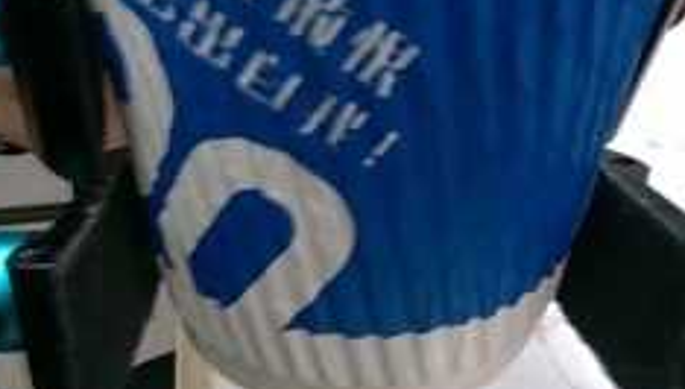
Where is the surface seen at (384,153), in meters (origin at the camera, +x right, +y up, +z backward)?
(0.004, 0.004, -0.069)

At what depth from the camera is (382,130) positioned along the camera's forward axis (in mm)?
67

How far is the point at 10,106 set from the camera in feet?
0.672

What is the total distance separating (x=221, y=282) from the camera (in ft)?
0.271

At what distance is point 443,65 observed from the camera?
0.209ft

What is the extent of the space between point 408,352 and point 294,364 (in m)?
0.016

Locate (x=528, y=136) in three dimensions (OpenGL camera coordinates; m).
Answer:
(0.020, 0.006, -0.072)

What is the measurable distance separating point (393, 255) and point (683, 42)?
56.8 cm

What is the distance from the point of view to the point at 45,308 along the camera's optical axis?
0.073 meters

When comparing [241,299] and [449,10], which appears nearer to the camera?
[449,10]

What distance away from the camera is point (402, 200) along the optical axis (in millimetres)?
73

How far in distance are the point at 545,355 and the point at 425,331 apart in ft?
0.664

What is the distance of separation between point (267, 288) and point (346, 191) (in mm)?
18

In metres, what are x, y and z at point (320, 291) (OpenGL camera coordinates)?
(-0.003, -0.012, -0.080)

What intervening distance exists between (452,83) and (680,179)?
359mm

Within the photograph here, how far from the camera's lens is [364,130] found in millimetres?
67

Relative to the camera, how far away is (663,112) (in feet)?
1.471

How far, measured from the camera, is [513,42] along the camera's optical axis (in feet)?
0.209

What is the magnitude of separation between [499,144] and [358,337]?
31mm
